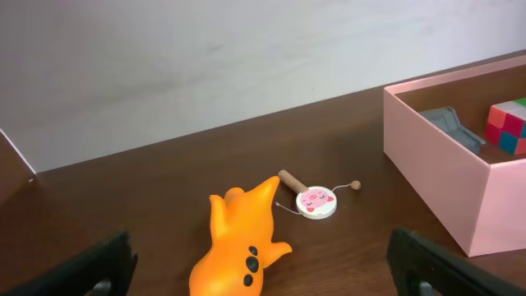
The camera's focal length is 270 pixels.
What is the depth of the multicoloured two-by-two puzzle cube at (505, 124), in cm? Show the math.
Physical size ≈ 6.1 cm
Endpoints: (505, 102), (505, 150)
Size in pixels = 150 - 102 = 48 px
Depth = focal length · physical size / size in pixels = 270 · 6.1 / 48 = 34.3 cm
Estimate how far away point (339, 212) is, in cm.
32.3
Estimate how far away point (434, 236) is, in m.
0.266
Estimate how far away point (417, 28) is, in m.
0.564
